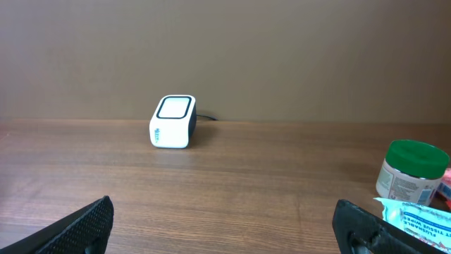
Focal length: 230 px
For the tool tip to get to the packet at column 423, row 221, move it 23.9 cm right, 14.6 cm down and 13.0 cm forward.
